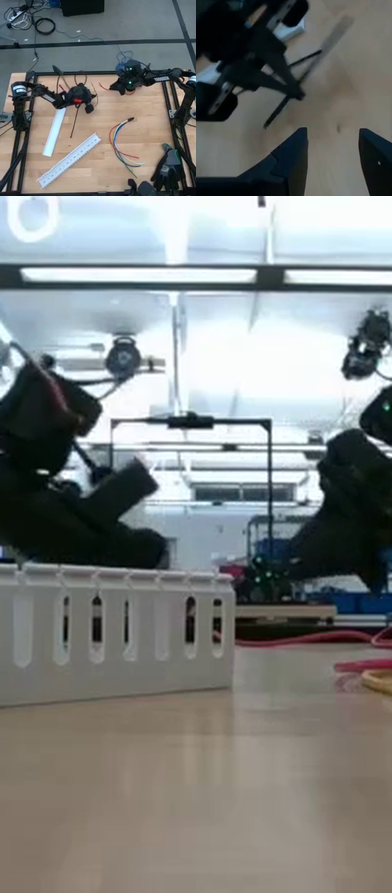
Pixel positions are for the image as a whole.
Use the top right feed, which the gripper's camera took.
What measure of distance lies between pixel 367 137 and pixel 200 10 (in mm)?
161

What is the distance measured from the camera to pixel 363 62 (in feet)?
0.76

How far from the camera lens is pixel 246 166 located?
0.837 feet

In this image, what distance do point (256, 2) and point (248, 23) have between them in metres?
0.03

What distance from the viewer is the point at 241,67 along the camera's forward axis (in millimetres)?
216

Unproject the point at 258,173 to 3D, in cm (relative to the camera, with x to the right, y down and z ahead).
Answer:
(-1.1, 2.3, 6.2)

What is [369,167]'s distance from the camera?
0.08 meters

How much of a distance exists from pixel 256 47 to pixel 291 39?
0.15 m

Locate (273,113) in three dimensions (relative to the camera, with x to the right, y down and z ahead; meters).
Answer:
(-0.026, 0.020, 0.272)

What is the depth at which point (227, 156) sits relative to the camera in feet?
0.94

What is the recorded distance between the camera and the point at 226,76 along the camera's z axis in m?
0.22

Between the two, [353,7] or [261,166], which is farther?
[353,7]

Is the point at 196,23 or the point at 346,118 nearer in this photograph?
the point at 196,23

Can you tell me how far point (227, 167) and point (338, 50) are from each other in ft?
0.71

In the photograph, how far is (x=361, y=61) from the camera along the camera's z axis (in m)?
0.23

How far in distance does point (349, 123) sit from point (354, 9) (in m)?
0.19

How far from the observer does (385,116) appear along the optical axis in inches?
7.13

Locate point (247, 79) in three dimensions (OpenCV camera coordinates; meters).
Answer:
(-0.049, -0.020, 0.218)

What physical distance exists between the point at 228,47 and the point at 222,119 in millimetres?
95

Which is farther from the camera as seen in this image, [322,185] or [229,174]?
[229,174]

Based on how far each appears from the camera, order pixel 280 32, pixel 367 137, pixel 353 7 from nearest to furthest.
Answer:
pixel 367 137, pixel 353 7, pixel 280 32

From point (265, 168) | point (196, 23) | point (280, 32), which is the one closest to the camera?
point (265, 168)

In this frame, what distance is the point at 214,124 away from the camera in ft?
1.17
